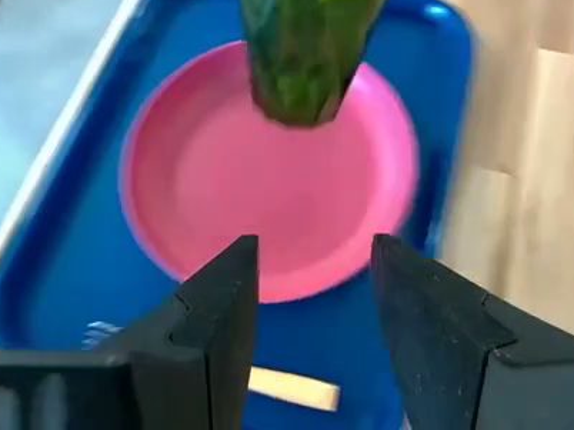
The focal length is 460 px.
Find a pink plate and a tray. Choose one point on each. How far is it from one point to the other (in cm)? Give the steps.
Pink plate: at (229, 175), depth ≈ 42.9 cm
Tray: at (77, 277), depth ≈ 41.4 cm
Offset in the image plane ≈ 16.4 cm
Depth offset = 42.9 - 41.4 = 1.5 cm
Total distance = √(offset in the image plane² + depth offset²) = √(16.4² + 1.5²) = 16.5 cm
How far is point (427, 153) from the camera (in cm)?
42.6
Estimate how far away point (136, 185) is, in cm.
41.0
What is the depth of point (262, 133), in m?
0.443
